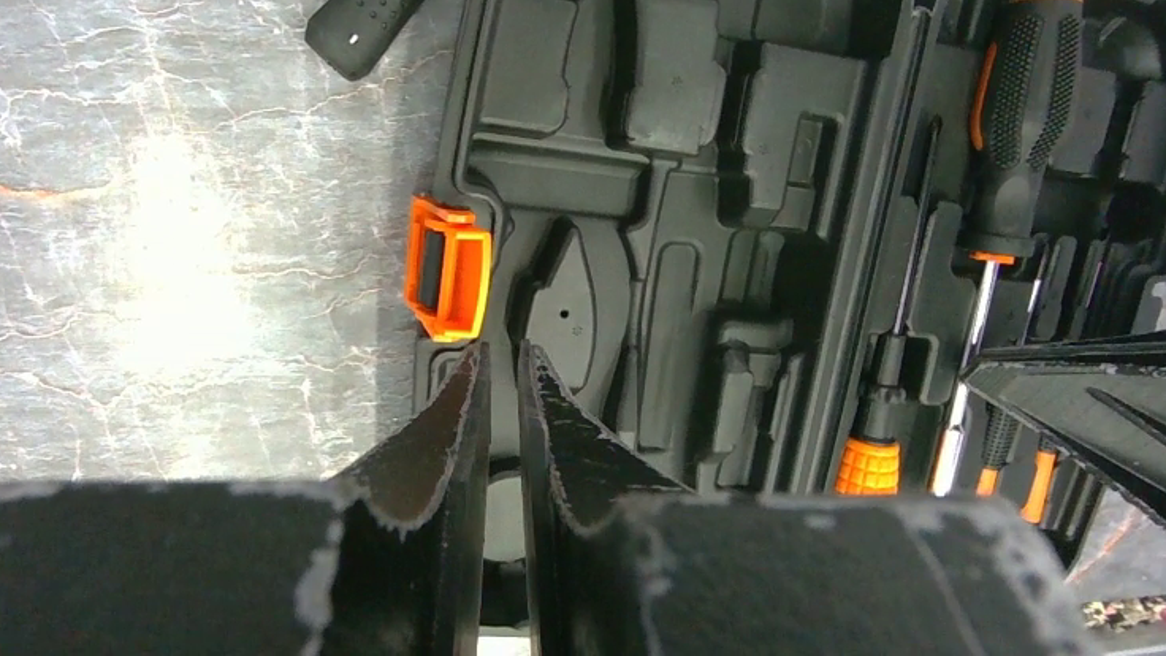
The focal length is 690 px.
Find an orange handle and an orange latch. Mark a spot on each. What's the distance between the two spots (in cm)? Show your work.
Orange handle: at (868, 469), depth ≈ 26.1 cm
Orange latch: at (449, 243), depth ≈ 19.1 cm
Difference across the image ≈ 17.5 cm
Depth difference = 26.1 - 19.1 = 7.0 cm
Total distance = √(difference across the image² + depth difference²) = √(17.5² + 7.0²) = 18.8 cm
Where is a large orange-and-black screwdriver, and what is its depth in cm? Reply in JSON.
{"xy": [1022, 118], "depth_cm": 24.5}
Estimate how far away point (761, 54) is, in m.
0.219
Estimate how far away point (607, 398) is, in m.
0.247
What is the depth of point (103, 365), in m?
0.215
